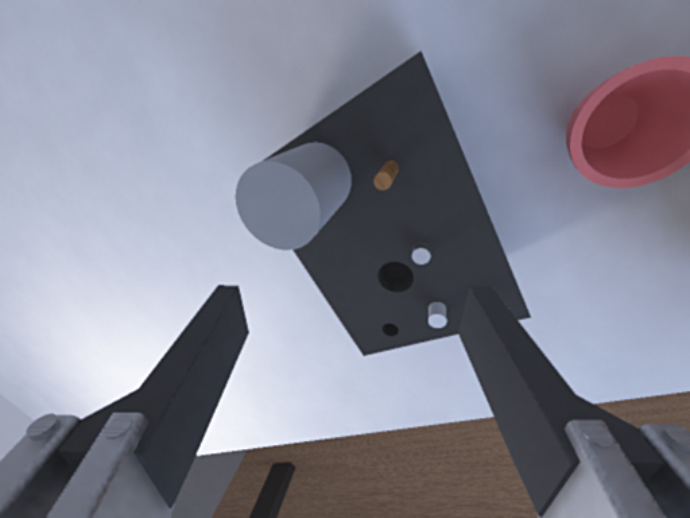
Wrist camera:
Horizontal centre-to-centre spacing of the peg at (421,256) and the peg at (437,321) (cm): 4
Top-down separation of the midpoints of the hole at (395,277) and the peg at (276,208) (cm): 7
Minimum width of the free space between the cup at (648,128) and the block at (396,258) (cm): 5
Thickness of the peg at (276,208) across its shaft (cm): 4
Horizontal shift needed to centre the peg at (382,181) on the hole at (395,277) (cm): 7
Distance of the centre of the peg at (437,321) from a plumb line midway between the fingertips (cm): 6
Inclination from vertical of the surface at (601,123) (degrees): 90
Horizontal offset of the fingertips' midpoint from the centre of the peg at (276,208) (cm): 5
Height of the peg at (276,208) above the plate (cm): 5
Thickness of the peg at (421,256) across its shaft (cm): 1
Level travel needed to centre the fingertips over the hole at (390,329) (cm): 7
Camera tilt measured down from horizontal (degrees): 57
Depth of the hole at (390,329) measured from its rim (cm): 1
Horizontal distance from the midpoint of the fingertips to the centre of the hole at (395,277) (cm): 3
